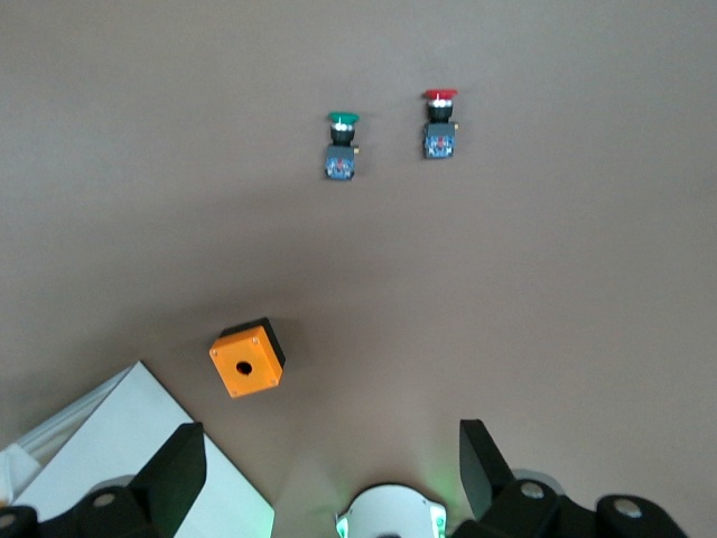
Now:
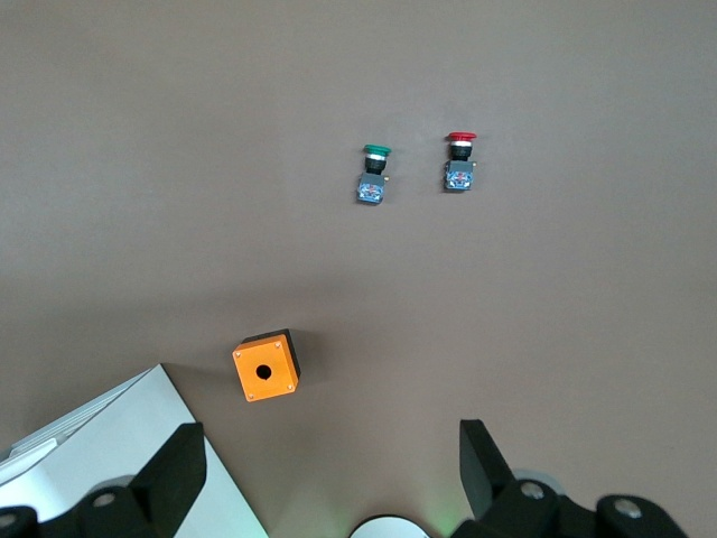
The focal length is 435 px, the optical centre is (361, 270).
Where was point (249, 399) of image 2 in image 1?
[233, 395]
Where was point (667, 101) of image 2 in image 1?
[687, 27]
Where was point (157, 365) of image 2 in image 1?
[137, 363]
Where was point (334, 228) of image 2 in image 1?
[304, 208]
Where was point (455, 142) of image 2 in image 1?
[433, 102]
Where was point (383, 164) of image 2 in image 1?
[351, 134]
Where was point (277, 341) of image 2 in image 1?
[254, 336]
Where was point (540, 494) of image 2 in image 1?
on the gripper
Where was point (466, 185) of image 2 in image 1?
[448, 152]
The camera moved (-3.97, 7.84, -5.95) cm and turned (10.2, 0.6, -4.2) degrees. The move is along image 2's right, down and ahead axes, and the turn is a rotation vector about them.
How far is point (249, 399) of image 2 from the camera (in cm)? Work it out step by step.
Same point in image 1: (233, 395)
Lens distortion: small
Corrected for the turn = (233, 395) rotated by (-10.2, -0.6, 4.2) degrees = (207, 474)
Shift in y = 474 - 399 = 75 px
Pixels from centre = 474 - 270 = 204 px
Depth = (focal length * move down - pixels from centre * move ahead) / shift = (435 * 7.84 - 204 * (-5.95)) / 75 = (3410.4 - (-1213.8)) / 75 = 4624.2 / 75 = 61.7 cm
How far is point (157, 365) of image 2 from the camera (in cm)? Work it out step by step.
Same point in image 1: (137, 363)
Lens distortion: small
Corrected for the turn = (137, 363) rotated by (-10.2, -0.6, 4.2) degrees = (110, 431)
Shift in y = 431 - 365 = 66 px
Pixels from centre = 431 - 270 = 161 px
Depth = (focal length * move down - pixels from centre * move ahead) / shift = (435 * 7.84 - 161 * (-5.95)) / 66 = (3410.4 - (-957.95)) / 66 = 4368.35 / 66 = 66.2 cm
